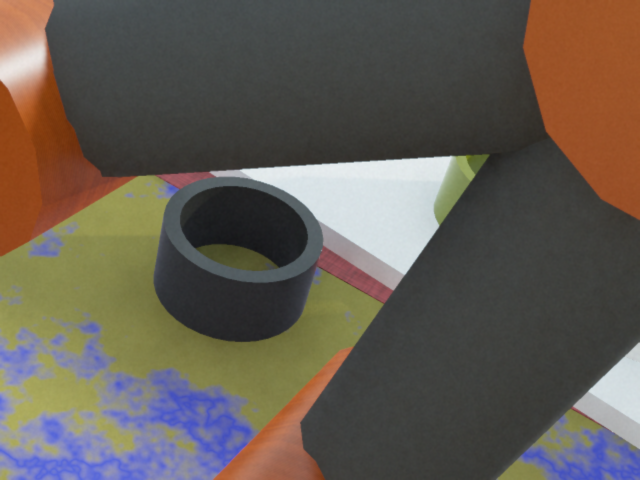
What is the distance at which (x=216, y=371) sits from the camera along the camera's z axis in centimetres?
55.3

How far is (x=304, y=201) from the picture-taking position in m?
0.662

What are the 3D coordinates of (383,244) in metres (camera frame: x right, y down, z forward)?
(0.041, 0.003, 0.646)

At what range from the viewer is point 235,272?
54.7cm

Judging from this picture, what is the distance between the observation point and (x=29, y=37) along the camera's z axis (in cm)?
29.8

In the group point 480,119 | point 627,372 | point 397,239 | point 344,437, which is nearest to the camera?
point 480,119

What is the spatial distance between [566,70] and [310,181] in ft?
1.577

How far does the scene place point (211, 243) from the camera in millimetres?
633

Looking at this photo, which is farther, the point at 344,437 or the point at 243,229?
the point at 243,229

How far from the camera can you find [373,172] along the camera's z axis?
0.706 meters

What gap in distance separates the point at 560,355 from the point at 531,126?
6.4 centimetres

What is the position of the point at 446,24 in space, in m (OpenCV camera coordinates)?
(0.029, -0.049, 0.226)

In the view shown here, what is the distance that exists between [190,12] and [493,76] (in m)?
0.091

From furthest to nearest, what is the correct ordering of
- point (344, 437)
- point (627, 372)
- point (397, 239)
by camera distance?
point (397, 239) → point (627, 372) → point (344, 437)

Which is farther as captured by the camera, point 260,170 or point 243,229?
point 260,170

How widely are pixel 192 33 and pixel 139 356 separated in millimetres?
312

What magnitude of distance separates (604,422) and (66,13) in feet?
1.368

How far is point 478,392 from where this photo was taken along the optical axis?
0.903 feet

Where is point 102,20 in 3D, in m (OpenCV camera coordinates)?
(-0.064, -0.064, 0.289)

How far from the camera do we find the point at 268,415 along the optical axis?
0.538 metres

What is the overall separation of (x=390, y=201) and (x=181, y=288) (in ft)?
0.607

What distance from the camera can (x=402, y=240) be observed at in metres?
0.654

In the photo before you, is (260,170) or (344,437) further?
(260,170)
